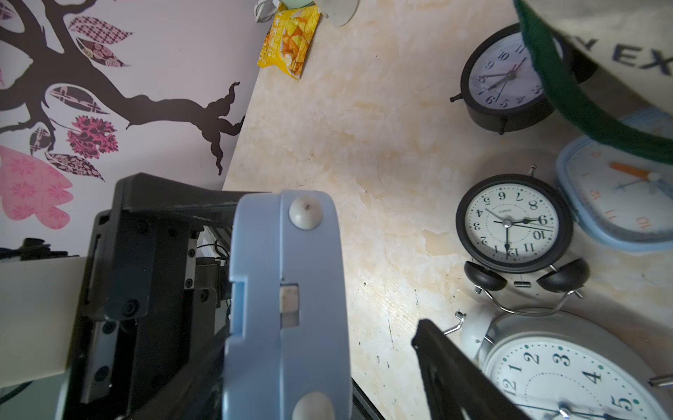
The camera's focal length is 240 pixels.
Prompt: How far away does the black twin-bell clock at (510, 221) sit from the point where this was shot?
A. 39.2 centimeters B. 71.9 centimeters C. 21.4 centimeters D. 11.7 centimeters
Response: C.

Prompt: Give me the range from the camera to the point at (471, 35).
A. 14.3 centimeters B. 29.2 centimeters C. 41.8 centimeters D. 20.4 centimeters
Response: B.

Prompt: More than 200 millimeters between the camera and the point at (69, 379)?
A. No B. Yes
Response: A.

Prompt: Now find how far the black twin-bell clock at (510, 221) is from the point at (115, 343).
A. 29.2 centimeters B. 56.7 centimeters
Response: A.

